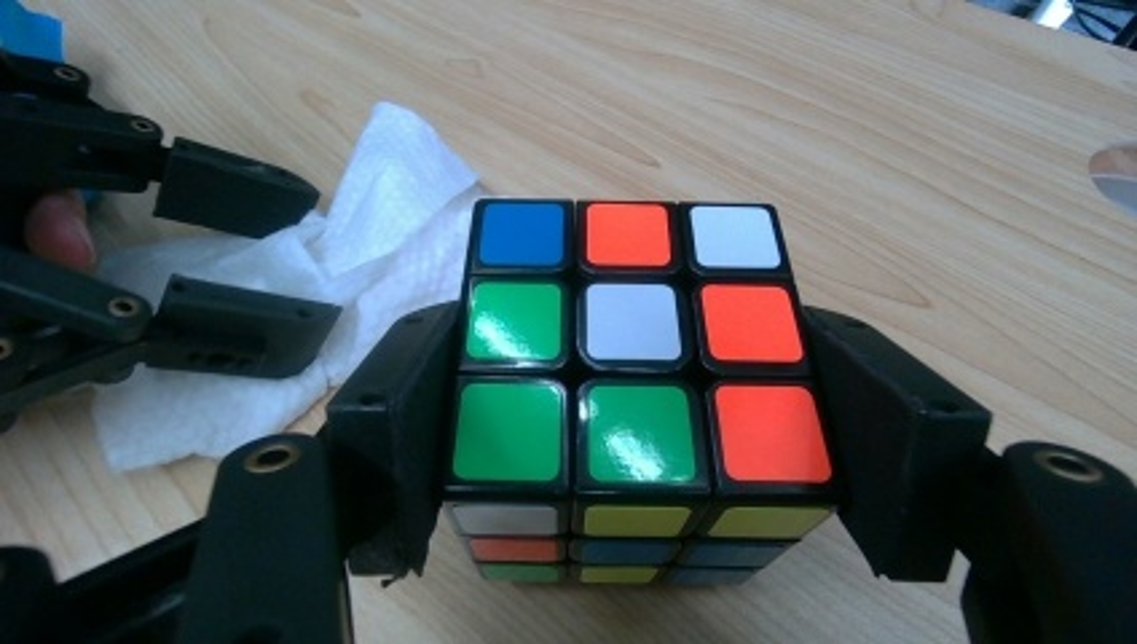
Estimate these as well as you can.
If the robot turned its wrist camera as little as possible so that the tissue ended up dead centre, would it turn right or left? Left
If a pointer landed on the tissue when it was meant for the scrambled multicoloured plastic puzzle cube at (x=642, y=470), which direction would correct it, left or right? Right
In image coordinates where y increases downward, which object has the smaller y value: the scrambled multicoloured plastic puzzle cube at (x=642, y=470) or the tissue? The tissue
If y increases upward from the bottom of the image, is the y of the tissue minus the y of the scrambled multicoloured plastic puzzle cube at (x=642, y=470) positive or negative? Positive
